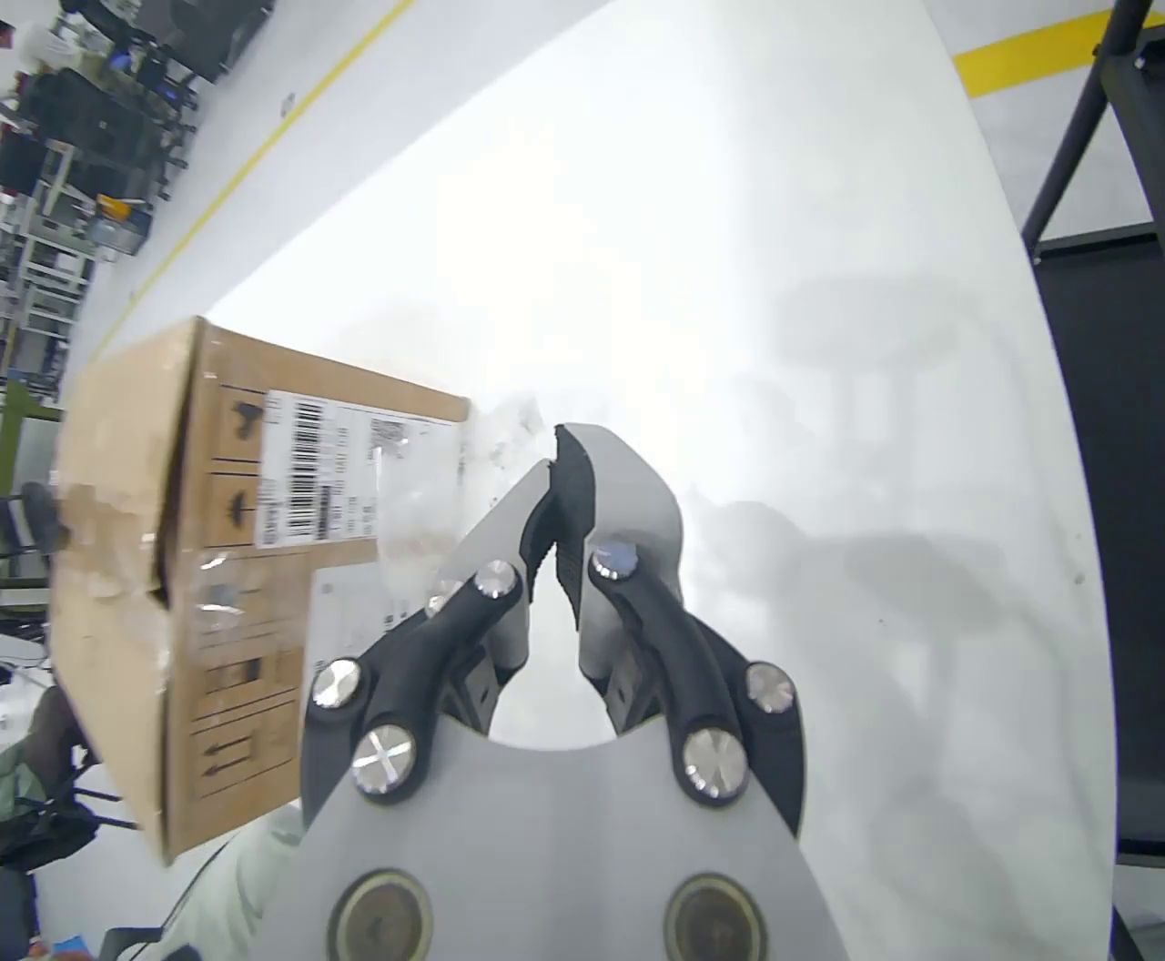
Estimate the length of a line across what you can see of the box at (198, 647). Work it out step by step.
True size ≈ 23.7 cm
Edges: (143, 830), (288, 351)
Apparent size = √((288 − 143)² + (830 − 351)²) = 500 px
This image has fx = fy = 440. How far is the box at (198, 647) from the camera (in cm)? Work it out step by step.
Distance = focal length × true size ÷ apparent size = 440 × 23.7 ÷ 500 = 20.9 cm
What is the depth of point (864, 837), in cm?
16.8
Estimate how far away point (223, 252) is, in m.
2.347
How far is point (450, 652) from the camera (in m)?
0.072
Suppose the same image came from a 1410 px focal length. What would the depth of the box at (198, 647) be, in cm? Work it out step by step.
Distance = focal length × true size ÷ apparent size = 1410 × 23.7 ÷ 500 = 66.8 cm
